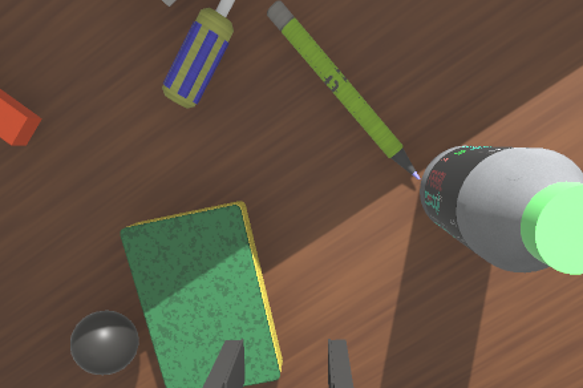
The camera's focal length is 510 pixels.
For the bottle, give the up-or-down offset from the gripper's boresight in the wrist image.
About 1.8 inches up.
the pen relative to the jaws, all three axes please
You'd move 0.9 inches right, 4.0 inches up and 5.9 inches forward.
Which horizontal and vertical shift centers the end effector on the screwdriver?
Just 2.0 inches left and 4.8 inches up.
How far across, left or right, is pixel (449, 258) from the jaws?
3.7 inches right or so.
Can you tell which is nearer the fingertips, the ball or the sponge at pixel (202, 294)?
closer: the sponge
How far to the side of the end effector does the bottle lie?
Approximately 3.3 inches right.
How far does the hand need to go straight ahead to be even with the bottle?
Approx. 1.3 inches.
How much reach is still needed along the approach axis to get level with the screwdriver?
Something like 5.5 inches.
